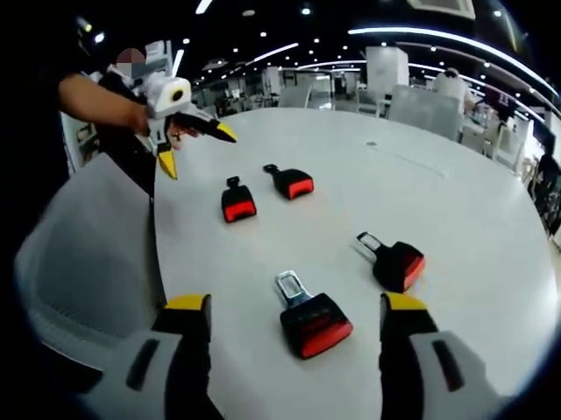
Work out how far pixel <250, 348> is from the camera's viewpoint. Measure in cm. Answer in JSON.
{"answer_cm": 13.4}
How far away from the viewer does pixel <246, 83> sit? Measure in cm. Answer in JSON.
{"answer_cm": 503.3}
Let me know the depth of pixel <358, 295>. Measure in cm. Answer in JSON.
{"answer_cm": 16.6}
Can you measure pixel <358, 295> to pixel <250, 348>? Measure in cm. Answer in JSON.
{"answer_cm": 11.9}
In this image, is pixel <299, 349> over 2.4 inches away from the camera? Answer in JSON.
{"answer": true}
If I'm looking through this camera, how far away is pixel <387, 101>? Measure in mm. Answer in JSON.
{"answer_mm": 2474}
